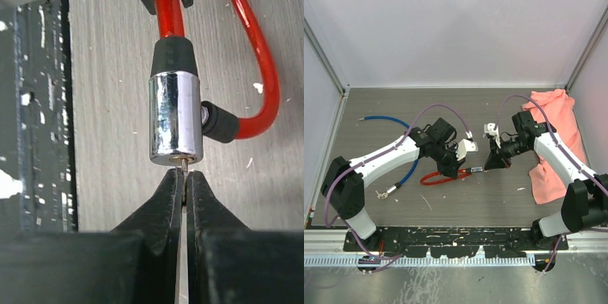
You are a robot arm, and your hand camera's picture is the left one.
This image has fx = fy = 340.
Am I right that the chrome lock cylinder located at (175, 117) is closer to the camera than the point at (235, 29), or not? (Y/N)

Y

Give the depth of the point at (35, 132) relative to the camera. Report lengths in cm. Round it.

around 38cm

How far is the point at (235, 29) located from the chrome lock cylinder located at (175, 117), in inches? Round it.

around 7in

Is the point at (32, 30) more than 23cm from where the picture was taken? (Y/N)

Y

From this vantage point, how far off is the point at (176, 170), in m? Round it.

around 0.14m

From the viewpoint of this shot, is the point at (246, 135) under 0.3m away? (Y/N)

Y

